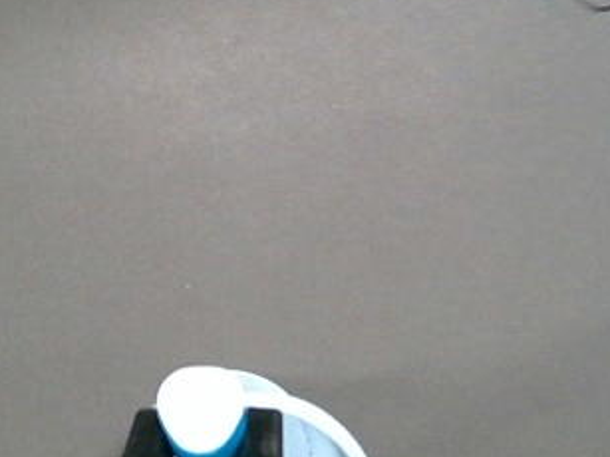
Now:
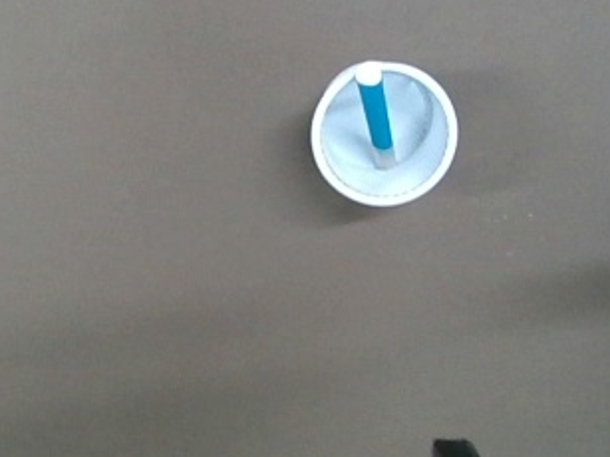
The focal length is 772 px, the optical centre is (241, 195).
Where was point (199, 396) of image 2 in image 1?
out of view
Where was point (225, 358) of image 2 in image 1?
out of view
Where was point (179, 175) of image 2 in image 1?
out of view
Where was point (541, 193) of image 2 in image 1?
out of view
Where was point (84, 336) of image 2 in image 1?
out of view
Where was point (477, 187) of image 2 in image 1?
out of view
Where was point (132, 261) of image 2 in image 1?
out of view
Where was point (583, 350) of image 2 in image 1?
out of view
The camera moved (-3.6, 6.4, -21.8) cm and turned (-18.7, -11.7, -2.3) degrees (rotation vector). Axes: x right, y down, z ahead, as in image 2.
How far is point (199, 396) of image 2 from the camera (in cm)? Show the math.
Same point in image 1: out of view, so can't triangulate
Depth by eye: about 63.3 cm
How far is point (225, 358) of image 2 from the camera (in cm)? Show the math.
Same point in image 1: out of view, so can't triangulate
Depth by eye: about 62.4 cm
